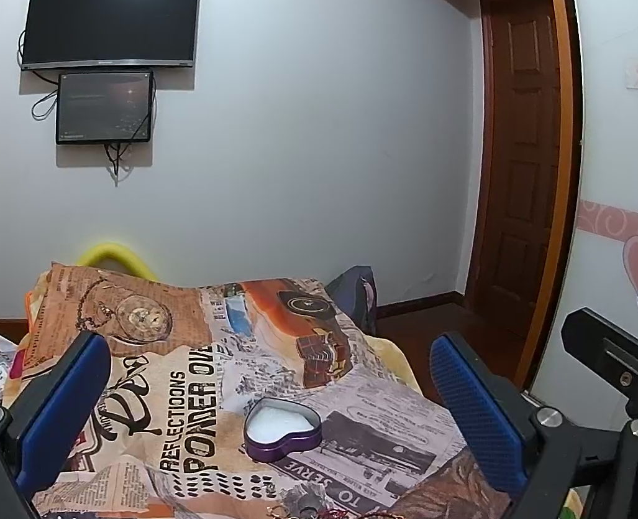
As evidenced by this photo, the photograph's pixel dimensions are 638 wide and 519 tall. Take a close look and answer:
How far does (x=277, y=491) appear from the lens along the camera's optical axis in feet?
1.244

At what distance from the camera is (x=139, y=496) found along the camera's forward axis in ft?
0.985

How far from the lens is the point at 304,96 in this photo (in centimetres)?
165.2

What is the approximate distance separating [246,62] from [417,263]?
1.478 m

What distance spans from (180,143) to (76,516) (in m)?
1.466

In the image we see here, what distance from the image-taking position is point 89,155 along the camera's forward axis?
1303 mm

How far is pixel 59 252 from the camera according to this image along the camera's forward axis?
134.5 centimetres

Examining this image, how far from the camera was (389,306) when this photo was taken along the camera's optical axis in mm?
2247

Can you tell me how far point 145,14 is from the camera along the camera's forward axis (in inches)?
46.20

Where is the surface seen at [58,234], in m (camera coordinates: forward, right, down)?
(1.323, -1.080, -0.086)

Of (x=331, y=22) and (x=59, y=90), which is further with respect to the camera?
(x=331, y=22)

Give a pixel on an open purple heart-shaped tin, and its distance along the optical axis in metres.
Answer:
(283, 429), 0.469 metres

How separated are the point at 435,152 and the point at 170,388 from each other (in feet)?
6.519

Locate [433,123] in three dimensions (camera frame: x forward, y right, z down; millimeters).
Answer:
(2044, 682, -764)

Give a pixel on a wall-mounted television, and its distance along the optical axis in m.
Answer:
(111, 18), 1.115 m

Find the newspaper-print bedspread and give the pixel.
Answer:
(170, 398)

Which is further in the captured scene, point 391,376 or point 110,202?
point 110,202

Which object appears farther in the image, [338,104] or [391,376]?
[338,104]

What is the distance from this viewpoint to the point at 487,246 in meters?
2.218

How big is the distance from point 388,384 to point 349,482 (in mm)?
260
